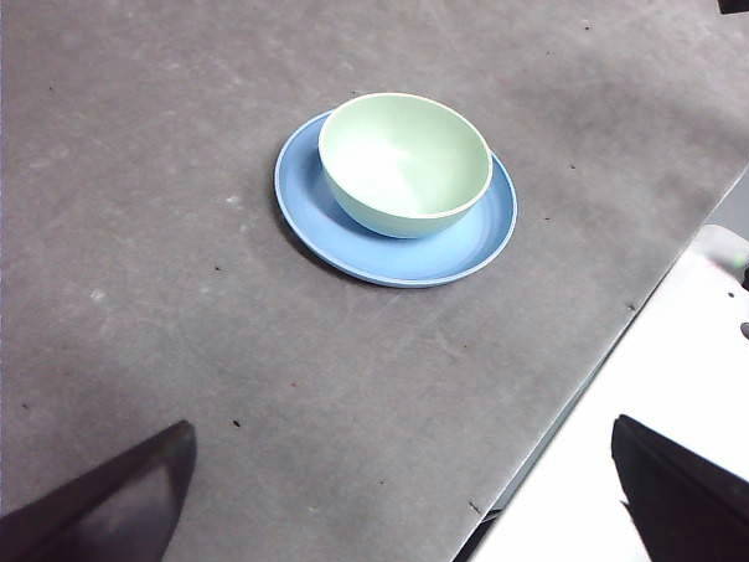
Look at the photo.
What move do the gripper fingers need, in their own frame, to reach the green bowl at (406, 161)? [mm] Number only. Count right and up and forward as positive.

-1, 10, 405

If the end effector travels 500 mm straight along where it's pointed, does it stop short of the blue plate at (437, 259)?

no

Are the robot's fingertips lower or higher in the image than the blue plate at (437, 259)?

lower

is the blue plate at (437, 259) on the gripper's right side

yes

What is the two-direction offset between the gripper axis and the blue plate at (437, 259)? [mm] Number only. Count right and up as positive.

24, -57

